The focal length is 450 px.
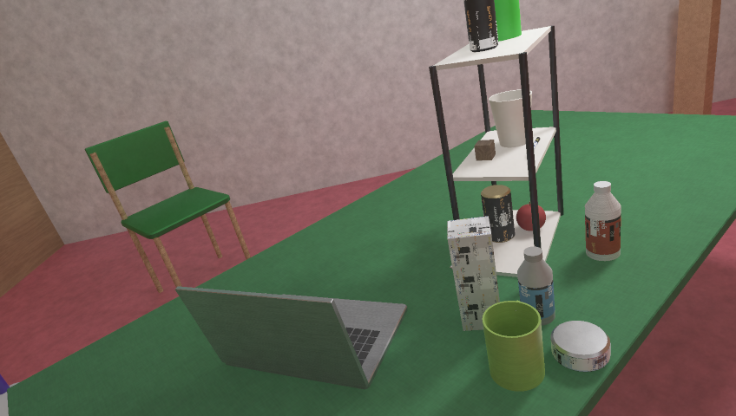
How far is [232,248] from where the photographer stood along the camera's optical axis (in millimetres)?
2819

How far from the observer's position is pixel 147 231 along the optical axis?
208.2cm

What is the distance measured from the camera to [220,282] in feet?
3.921

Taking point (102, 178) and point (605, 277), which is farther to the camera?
point (102, 178)

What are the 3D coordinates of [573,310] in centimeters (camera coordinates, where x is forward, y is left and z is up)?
(81.5, -36.9, -18.5)

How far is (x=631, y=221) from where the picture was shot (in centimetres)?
103.0

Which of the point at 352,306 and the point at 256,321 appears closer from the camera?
the point at 256,321

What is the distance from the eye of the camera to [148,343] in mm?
1016

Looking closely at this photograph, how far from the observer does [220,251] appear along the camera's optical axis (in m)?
2.810

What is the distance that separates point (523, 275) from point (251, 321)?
0.469 metres

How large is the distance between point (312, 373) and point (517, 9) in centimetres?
79.5

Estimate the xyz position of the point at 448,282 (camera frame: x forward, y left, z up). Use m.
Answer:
(0.973, -0.172, -0.161)

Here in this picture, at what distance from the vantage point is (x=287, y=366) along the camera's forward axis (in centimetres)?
80.2

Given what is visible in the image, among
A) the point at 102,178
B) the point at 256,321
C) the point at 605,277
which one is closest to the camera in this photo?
the point at 256,321

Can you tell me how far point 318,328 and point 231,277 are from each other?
1.921 feet

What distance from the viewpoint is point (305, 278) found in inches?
44.08

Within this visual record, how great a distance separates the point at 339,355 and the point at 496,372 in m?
0.244

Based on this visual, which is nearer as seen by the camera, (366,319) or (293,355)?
(293,355)

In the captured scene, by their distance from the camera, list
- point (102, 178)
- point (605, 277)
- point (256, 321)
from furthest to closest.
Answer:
1. point (102, 178)
2. point (605, 277)
3. point (256, 321)

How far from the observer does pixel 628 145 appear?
1.413 meters

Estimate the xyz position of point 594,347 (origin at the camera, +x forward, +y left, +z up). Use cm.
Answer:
(68.4, -34.3, -21.2)

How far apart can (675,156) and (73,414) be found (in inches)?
62.07

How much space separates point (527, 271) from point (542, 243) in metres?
0.272
